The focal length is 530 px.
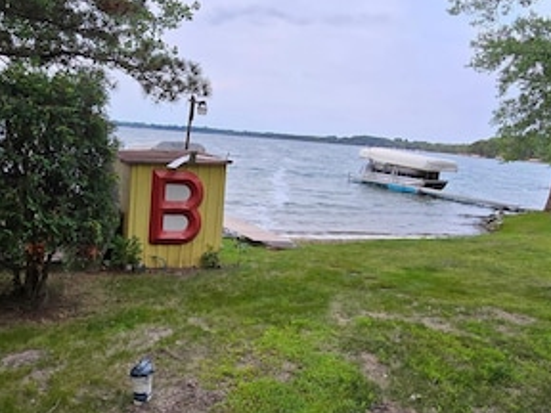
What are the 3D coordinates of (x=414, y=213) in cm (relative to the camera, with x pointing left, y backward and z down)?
(-547, -2141, 30)

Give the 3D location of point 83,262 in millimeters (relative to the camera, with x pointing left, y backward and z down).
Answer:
(1759, -4801, 520)

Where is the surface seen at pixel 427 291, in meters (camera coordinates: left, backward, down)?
(-1.74, -6.17, 0.99)

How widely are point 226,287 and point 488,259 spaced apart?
5034 millimetres

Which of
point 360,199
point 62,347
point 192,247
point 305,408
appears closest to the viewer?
point 305,408

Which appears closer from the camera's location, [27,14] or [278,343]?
[278,343]

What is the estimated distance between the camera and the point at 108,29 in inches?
258

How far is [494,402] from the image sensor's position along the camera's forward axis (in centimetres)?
335

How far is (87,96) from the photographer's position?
188 inches

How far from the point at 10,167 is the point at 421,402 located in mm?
3585

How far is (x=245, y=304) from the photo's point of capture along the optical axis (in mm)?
5160

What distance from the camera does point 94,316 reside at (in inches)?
180

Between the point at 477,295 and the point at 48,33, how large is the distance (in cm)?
589

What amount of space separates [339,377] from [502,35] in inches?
658

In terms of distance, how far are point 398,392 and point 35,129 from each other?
11.2 ft

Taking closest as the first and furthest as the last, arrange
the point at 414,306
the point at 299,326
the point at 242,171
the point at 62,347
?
the point at 62,347, the point at 299,326, the point at 414,306, the point at 242,171

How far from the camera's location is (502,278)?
7.29 metres

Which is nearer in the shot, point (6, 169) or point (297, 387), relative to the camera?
point (297, 387)

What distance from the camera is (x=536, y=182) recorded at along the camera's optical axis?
68.6m

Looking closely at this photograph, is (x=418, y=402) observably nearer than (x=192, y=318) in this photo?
Yes

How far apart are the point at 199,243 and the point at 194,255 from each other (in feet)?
0.54

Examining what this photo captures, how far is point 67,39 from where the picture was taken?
651 centimetres

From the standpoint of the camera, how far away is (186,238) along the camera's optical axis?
6705mm
